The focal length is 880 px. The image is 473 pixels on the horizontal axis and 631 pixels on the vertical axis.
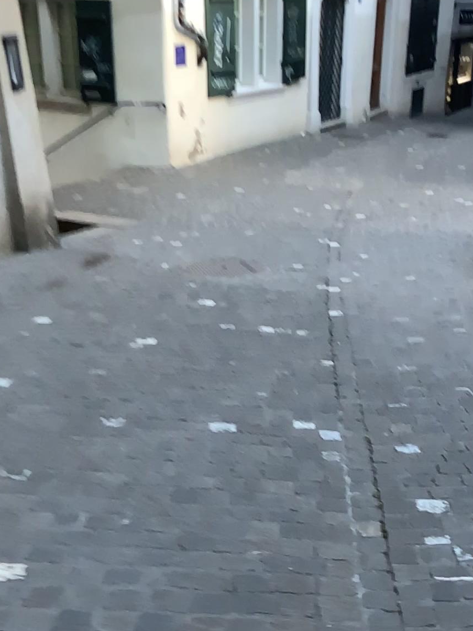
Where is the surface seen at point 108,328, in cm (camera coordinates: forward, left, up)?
(490, 71, -8)

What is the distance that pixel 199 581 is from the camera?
238 cm

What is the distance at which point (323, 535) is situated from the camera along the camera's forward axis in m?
2.66

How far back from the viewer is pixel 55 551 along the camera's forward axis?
249 cm

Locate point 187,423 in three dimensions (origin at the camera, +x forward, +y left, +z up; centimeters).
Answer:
(355, 20, -44)

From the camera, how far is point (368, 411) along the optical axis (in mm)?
3736

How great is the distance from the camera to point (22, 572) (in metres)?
2.37

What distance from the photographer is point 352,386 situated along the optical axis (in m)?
4.06

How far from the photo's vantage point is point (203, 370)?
13.9ft

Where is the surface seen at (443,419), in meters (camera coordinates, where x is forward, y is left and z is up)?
(3.61, -0.86, -0.43)

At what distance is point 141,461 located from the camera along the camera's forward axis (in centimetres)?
316

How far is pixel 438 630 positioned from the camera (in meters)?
2.15
